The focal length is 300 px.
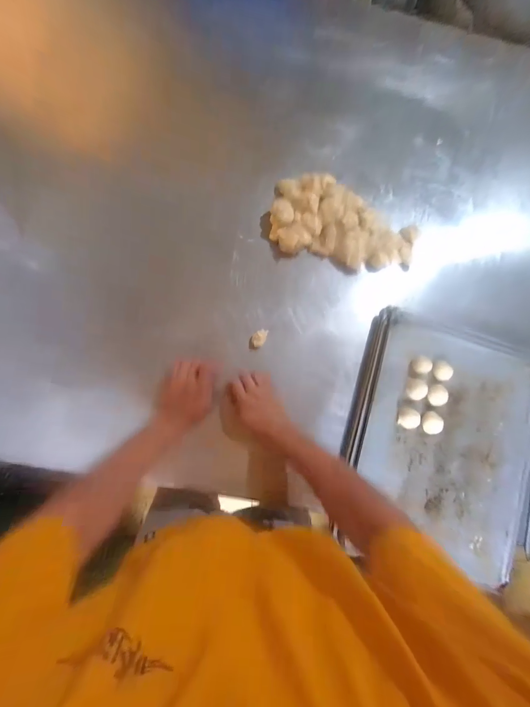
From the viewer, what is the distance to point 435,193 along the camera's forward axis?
71.3cm

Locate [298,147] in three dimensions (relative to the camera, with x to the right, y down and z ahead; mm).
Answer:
(75, -466, 681)

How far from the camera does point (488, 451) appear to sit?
0.603 meters

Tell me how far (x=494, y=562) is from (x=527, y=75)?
1162 millimetres

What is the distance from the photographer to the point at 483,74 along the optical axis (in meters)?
0.773

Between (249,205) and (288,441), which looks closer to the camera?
(288,441)

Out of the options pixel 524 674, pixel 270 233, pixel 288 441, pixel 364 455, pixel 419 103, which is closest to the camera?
pixel 524 674

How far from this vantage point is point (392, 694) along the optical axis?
18.8cm

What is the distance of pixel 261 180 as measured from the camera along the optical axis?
65.3 centimetres

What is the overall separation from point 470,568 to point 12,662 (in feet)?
2.265

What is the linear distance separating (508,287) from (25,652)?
0.963 metres

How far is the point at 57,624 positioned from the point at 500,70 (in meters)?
1.349

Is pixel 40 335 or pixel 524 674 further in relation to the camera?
pixel 40 335

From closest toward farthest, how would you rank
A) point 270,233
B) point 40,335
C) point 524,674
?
point 524,674 < point 270,233 < point 40,335

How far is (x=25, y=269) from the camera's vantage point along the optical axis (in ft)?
2.143

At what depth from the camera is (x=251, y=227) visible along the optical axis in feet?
2.176

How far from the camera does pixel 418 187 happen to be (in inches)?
28.02

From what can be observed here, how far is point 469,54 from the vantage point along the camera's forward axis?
0.761m

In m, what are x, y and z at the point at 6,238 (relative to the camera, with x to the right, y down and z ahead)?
(-0.519, -0.231, 0.606)

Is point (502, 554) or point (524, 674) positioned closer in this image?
point (524, 674)

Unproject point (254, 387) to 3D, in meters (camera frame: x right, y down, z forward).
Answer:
(-0.019, 0.062, 0.551)

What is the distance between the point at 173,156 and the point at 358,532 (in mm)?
812

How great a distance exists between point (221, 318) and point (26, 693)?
0.558m
